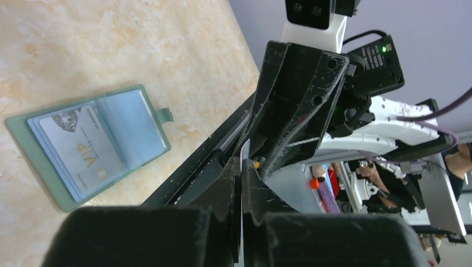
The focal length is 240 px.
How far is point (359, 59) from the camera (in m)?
0.26
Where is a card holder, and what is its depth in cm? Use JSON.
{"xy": [91, 139], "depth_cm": 26.6}
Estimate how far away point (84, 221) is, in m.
0.03
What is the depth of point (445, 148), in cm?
42.5
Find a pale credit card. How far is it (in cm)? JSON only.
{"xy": [73, 128], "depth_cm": 25.3}
